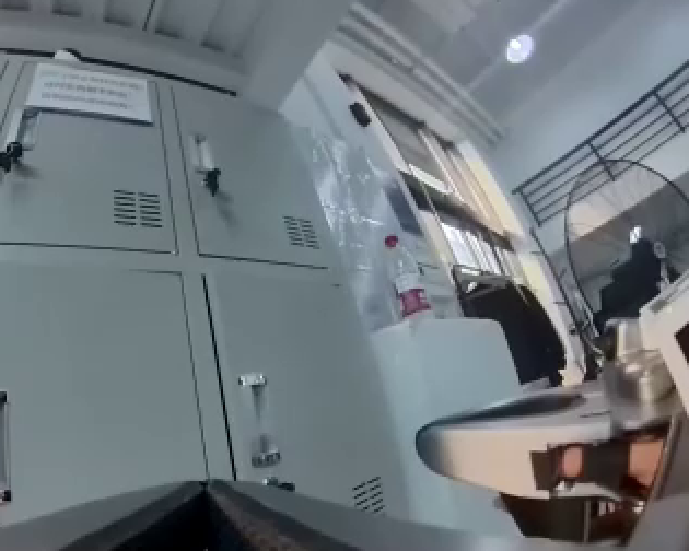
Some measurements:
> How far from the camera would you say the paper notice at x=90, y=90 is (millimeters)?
429 millimeters.
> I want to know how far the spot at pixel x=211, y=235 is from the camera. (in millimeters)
451 millimeters.
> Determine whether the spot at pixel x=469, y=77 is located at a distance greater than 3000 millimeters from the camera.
Yes.
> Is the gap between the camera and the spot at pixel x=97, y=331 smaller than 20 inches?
Yes.
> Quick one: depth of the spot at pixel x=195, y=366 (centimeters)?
34.0 centimeters.
